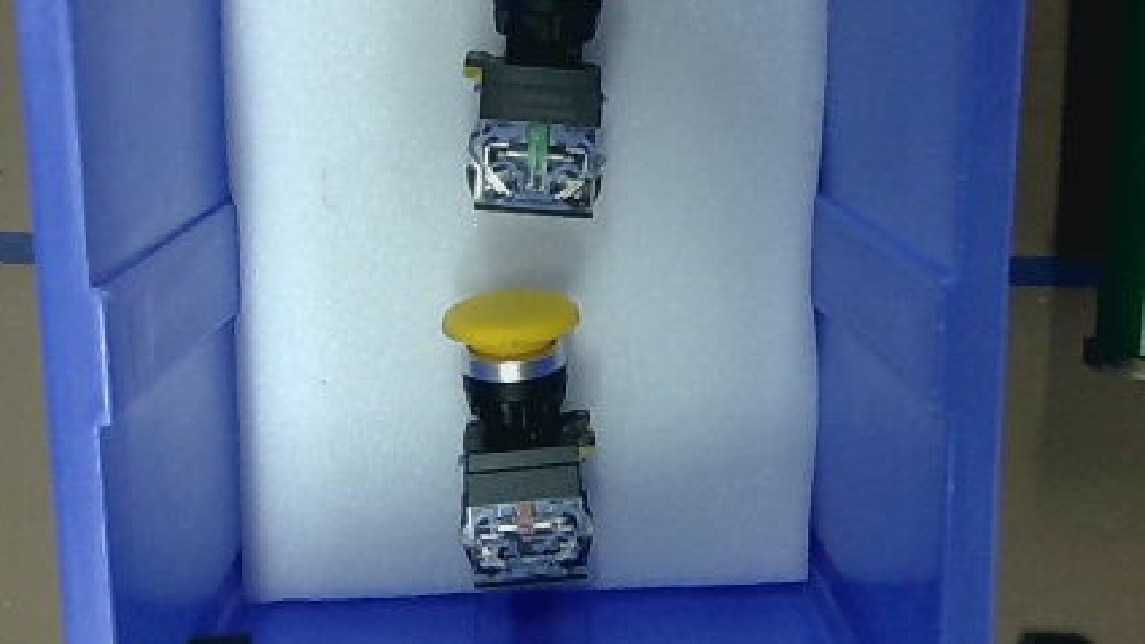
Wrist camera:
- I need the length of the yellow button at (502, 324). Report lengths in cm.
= 3.7
